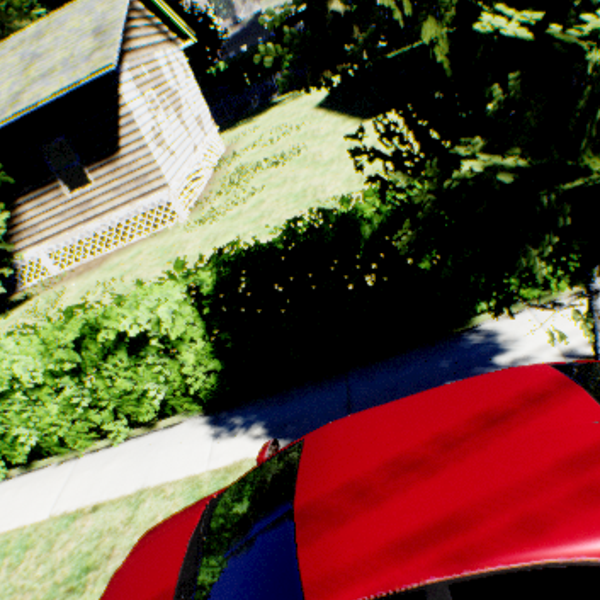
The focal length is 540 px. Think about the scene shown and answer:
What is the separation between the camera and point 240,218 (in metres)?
15.5

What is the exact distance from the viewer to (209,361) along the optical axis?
6.91 metres

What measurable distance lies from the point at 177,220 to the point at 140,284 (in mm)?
11581

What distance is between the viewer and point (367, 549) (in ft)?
8.15

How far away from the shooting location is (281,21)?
9.59 ft

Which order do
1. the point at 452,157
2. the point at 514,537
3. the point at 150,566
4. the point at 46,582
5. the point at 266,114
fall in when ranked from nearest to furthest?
the point at 514,537 < the point at 452,157 < the point at 150,566 < the point at 46,582 < the point at 266,114

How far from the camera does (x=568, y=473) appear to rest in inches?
96.5

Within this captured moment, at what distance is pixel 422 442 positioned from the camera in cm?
294

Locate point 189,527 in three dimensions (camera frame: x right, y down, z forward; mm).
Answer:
(-829, 1709, 3818)

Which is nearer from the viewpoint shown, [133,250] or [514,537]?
[514,537]

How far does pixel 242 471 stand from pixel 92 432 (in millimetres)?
3360

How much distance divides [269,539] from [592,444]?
70.0 inches

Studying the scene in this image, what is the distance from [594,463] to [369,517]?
3.58 ft

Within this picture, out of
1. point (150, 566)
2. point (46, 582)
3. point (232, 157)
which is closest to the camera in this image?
point (150, 566)

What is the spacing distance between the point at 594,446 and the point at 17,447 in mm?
7428

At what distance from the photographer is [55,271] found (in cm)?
1877

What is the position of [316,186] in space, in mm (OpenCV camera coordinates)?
(436, -2850, 15182)

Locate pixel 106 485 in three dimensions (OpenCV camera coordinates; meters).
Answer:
(-2.45, 2.36, 6.54)

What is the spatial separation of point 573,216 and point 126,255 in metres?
15.5

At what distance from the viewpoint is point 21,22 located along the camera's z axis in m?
21.7

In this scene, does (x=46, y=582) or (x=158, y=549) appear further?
(x=46, y=582)

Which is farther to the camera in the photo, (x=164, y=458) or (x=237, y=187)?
(x=237, y=187)

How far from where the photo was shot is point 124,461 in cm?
685
